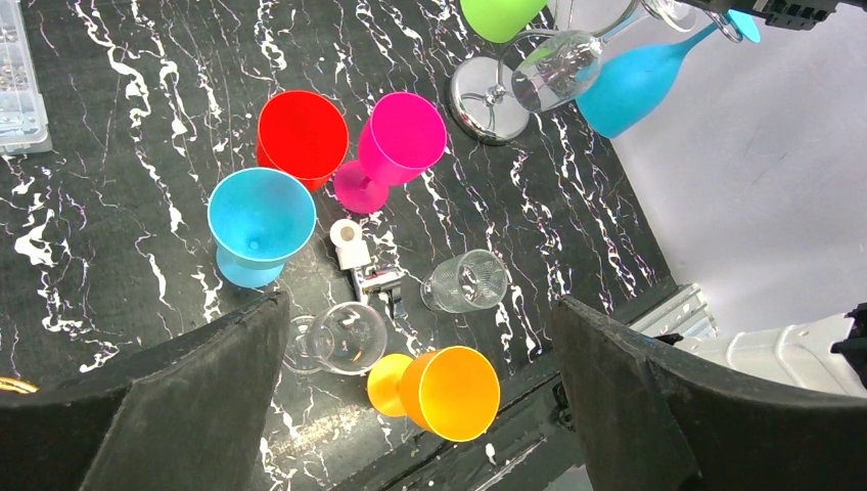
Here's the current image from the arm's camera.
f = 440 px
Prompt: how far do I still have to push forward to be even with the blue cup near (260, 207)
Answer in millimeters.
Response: 217 millimeters

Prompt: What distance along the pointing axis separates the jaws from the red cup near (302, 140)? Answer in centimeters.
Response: 29.0 centimeters

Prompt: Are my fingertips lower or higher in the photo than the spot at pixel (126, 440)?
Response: Higher

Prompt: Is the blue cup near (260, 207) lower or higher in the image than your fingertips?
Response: Higher

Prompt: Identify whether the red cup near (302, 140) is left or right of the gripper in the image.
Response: Left

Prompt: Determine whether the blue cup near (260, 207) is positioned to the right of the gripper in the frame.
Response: No

